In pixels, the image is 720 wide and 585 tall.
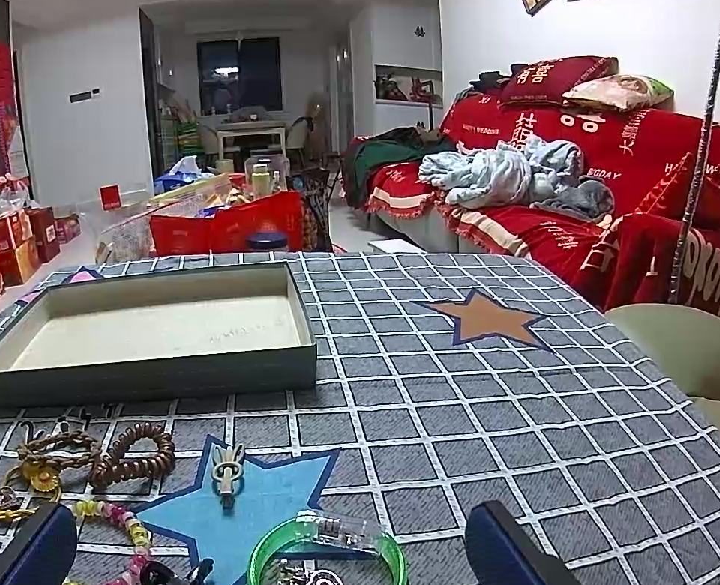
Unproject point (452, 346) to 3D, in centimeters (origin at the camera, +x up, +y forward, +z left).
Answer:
(-4.8, 42.7, -8.8)

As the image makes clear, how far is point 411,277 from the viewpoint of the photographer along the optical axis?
596mm

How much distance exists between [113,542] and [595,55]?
8.684ft

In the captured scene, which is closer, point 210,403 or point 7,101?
point 210,403

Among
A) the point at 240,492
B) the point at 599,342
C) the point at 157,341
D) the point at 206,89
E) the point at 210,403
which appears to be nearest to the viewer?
the point at 240,492

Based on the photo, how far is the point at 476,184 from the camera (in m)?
1.719

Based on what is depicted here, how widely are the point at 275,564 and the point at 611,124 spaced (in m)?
2.054

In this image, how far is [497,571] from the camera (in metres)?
0.086

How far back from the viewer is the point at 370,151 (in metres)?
2.991

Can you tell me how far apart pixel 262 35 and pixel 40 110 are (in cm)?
299.7

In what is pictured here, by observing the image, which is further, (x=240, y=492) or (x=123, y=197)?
(x=123, y=197)

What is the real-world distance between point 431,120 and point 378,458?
4113mm

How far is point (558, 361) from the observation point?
0.410 m

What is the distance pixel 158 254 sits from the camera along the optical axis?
96.5cm

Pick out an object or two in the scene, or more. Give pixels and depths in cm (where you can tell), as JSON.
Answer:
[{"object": "pink-yellow bead bracelet", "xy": [117, 562]}, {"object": "grey checked cloth", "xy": [469, 434], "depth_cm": 30.4}, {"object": "red-covered sofa", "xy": [619, 209]}, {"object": "shallow grey-green tray", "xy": [147, 374], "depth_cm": 30.8}, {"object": "green armchair", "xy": [700, 349]}, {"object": "brown coil band", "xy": [136, 457]}]

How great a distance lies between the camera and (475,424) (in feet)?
1.033

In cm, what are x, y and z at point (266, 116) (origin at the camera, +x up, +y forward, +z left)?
(241.0, 584.9, 114.7)

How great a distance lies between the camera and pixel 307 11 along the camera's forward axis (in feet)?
16.790
